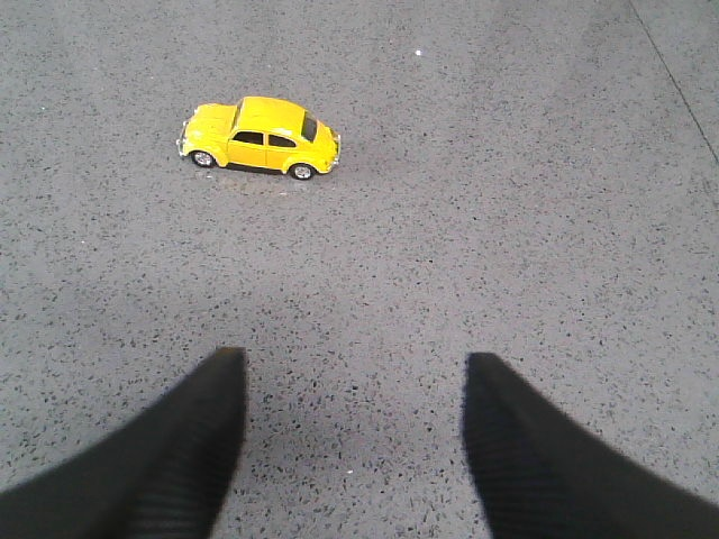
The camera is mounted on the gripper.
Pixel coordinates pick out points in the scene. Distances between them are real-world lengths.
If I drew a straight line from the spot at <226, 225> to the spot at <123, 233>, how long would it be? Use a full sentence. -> The straight-line distance between the spot at <226, 225> and the spot at <123, 233> is 2.5 inches.
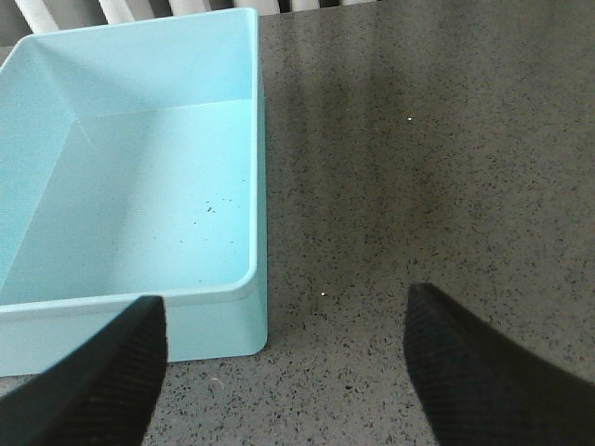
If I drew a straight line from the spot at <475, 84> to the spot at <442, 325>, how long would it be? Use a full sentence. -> The straight-line distance between the spot at <475, 84> and the spot at <442, 325> is 17.9 inches.
